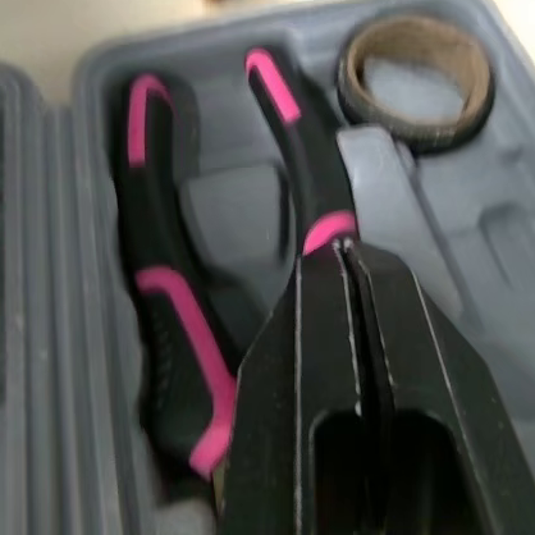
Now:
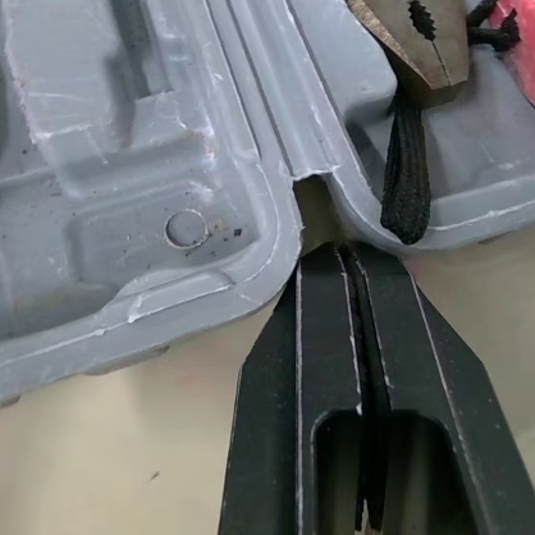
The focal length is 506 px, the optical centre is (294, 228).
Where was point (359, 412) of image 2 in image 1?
on the gripper
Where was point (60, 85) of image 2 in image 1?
out of view
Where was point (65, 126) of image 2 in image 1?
out of view
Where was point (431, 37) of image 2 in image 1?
out of view
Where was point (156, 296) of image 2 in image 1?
out of view
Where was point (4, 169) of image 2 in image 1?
out of view
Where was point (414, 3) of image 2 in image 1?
out of view
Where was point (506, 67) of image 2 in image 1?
out of view
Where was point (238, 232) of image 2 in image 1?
out of view
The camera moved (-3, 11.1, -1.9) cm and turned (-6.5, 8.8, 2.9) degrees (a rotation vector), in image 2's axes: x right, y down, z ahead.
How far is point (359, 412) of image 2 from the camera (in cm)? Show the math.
Match in image 1: it moves with the camera, so can't triangulate
Depth: about 5.9 cm
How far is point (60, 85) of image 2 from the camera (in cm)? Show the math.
Match in image 1: out of view, so can't triangulate
Depth: about 9.2 cm
